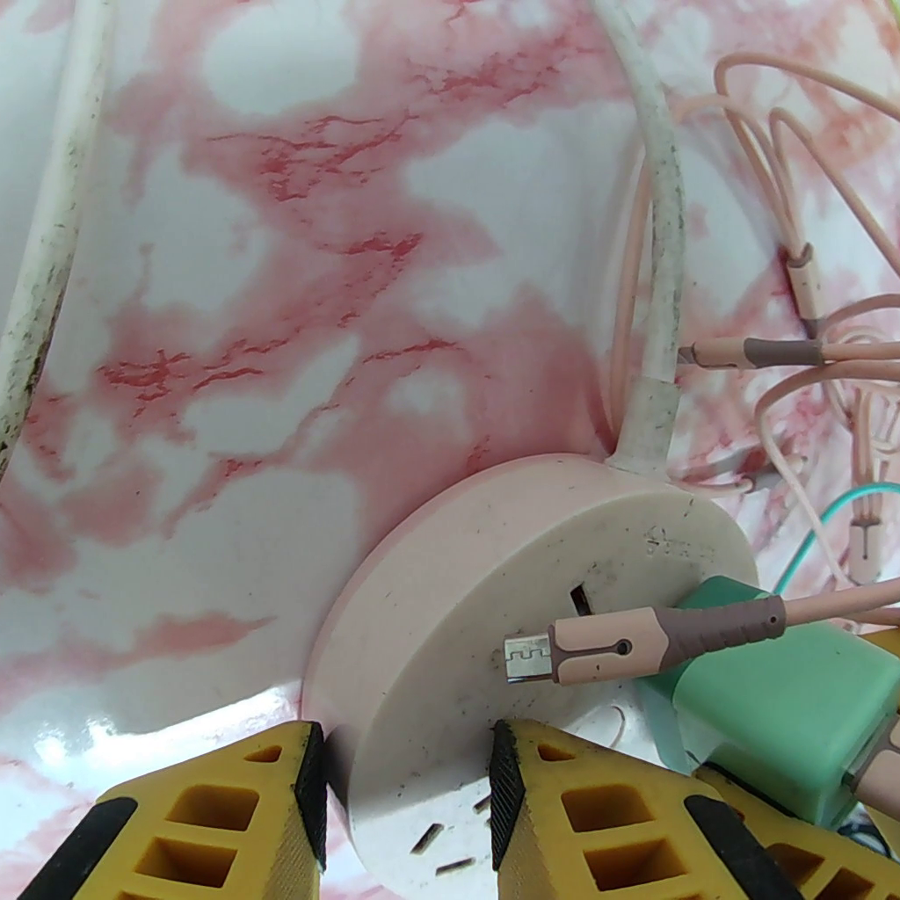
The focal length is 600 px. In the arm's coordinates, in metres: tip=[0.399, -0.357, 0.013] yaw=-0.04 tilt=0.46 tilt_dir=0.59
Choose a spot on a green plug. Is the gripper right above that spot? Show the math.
Green plug: at (781, 713)
Spot straight below the gripper: (372, 725)
Error right in the image ~ 0.042 m
Error up in the image ~ 0.016 m
Image right, in the arm's axes = (cos(yaw), sin(yaw)) = (cos(-0.04), sin(-0.04)) = (0.999, -0.040)
Image up, in the arm's axes = (-sin(yaw), cos(yaw)) = (0.040, 0.999)
Move = error right * image right + error up * image up = 0.042 * (0.999, -0.040) + 0.016 * (0.040, 0.999) = (0.043, 0.014) m
Target = tip + move = (0.399, -0.357) + (0.043, 0.014) = (0.442, -0.343) m
Distance to move = sqrt(0.043**2 + 0.014**2) = 0.045 m
Lined up (within 0.02 m)? 0.045 >= 0.02, so no
